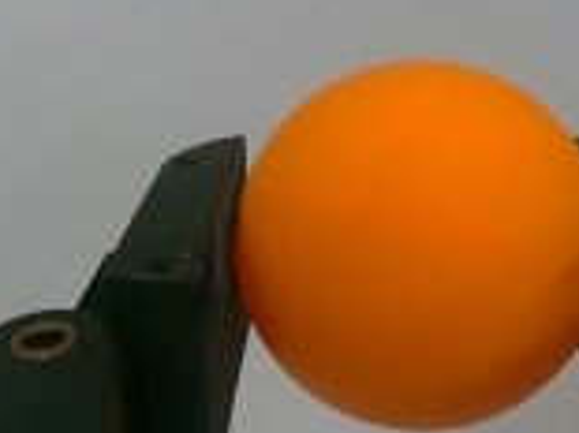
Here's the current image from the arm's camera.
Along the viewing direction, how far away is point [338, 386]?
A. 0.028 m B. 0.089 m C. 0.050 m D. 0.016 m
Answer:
B. 0.089 m
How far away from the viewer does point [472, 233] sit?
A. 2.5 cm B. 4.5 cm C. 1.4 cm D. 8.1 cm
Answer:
D. 8.1 cm
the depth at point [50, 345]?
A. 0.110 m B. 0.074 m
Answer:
B. 0.074 m
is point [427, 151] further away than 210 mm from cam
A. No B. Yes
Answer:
A. No
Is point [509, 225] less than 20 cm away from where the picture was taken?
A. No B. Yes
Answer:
B. Yes
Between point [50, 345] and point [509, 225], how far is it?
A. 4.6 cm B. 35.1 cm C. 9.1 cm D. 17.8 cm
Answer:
A. 4.6 cm
